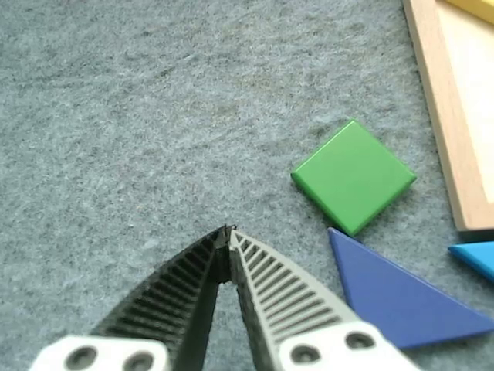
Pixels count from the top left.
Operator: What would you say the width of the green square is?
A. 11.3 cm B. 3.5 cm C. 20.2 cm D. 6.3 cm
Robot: B.
